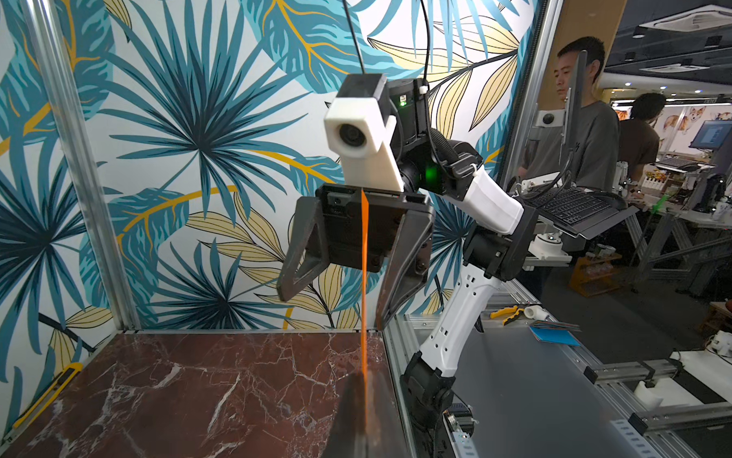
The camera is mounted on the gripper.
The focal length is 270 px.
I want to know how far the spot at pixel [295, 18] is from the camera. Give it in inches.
22.3 in
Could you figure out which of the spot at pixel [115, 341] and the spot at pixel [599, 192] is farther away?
the spot at pixel [599, 192]
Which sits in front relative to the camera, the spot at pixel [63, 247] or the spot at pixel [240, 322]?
the spot at pixel [63, 247]
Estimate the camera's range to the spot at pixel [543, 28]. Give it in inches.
24.1 in
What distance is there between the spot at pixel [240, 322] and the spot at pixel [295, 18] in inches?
30.0 in
